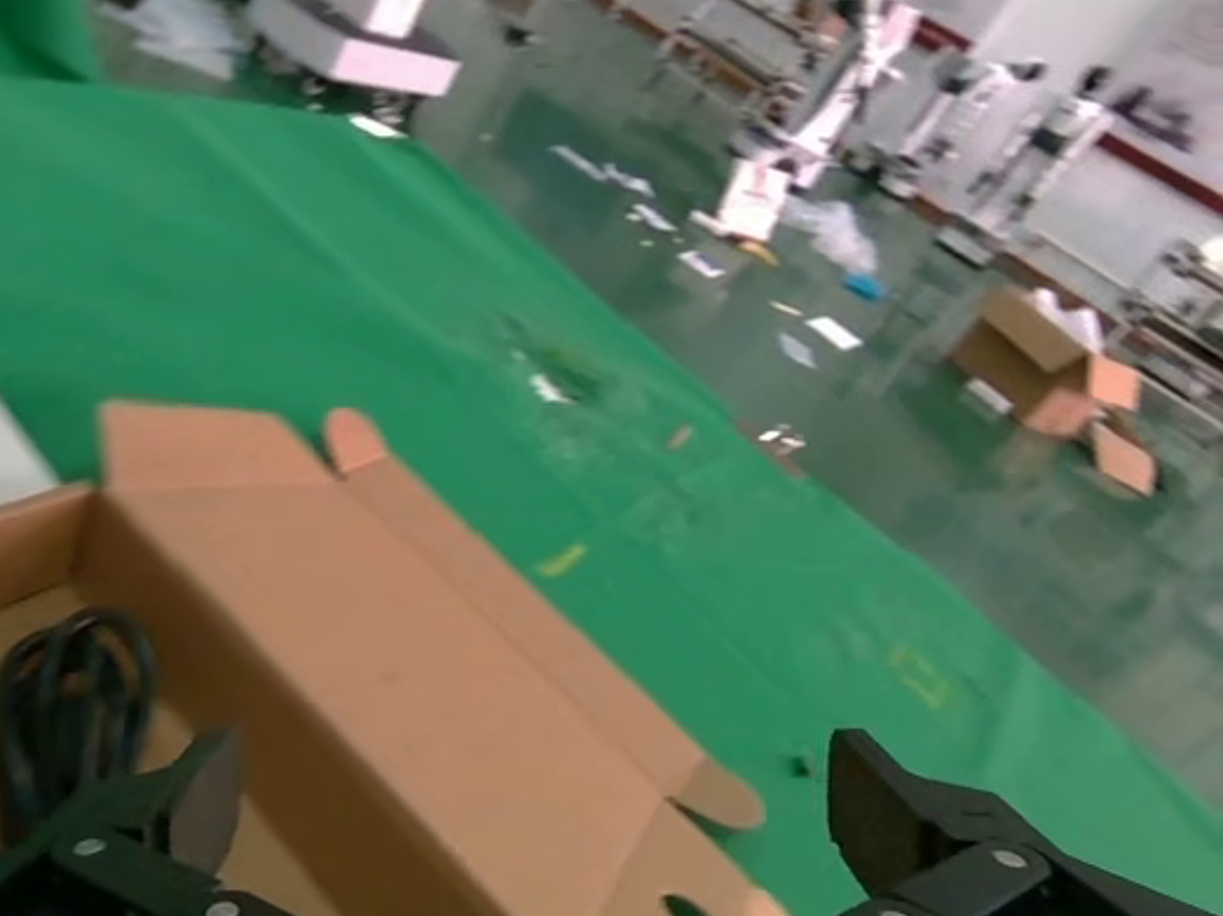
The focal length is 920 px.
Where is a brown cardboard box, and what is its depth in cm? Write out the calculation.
Position in the image: (1048, 376)
Edge pixels: (1016, 416), (1072, 336)
Size in the image = sqrt((1072 - 1016)^2 + (416 - 336)^2) = 98 px
Real size ≈ 40.3 cm
Distance from the camera = focal length * real size / size in the image = 920 * 40.3 / 98 = 378.3 cm
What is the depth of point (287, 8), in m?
3.046
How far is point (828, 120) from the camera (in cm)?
541.2
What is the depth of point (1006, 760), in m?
0.584
